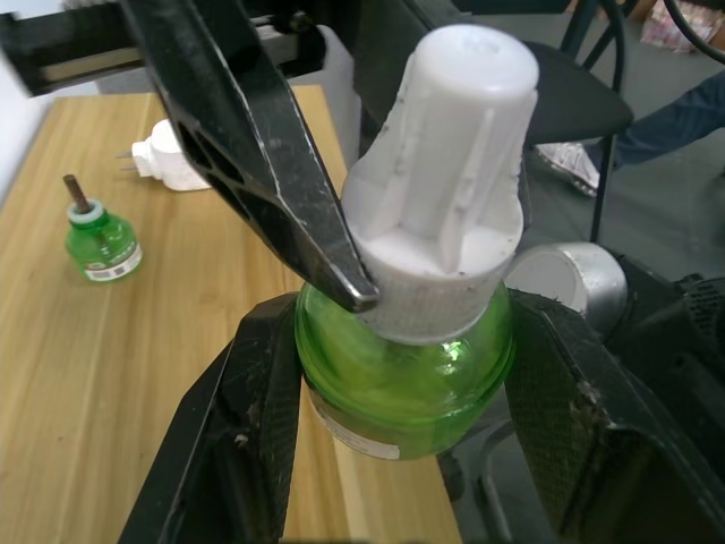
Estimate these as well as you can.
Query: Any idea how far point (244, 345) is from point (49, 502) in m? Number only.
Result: 0.229
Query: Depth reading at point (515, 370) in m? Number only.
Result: 0.082
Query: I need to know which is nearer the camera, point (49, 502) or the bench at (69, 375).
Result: point (49, 502)
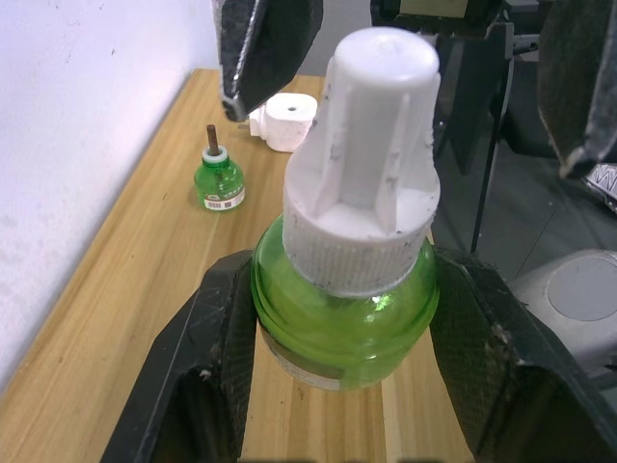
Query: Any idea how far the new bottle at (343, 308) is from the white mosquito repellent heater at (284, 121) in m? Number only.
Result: 0.344
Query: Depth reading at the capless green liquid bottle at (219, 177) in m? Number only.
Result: 0.335
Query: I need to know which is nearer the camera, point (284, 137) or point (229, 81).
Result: point (229, 81)
